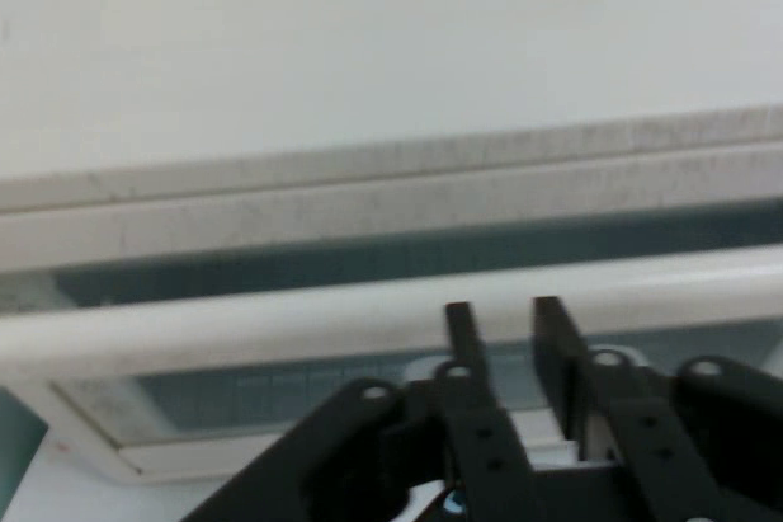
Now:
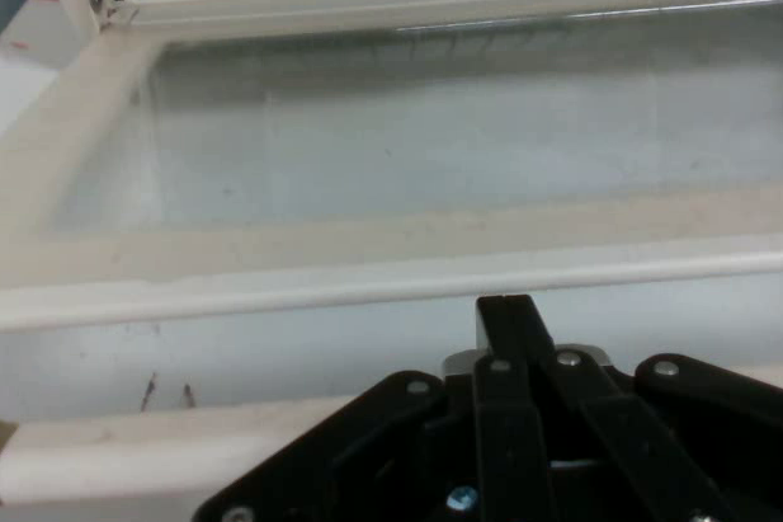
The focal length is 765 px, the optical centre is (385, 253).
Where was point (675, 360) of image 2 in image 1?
on the gripper
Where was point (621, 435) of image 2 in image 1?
on the gripper
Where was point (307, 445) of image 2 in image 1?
on the gripper
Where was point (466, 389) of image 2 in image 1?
on the gripper
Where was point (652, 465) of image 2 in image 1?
on the gripper
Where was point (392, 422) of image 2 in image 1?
moved
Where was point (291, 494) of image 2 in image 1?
on the gripper
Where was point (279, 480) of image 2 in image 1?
on the gripper
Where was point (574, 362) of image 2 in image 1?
on the gripper
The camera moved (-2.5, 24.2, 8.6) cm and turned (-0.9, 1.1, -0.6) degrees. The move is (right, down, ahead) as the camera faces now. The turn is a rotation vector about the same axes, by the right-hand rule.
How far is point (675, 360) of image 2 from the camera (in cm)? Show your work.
Match in image 1: it moves with the camera, so can't triangulate
Depth by eye ≈ 14.7 cm
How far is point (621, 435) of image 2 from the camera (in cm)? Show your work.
Match in image 1: it moves with the camera, so can't triangulate
Depth by eye ≈ 11.4 cm
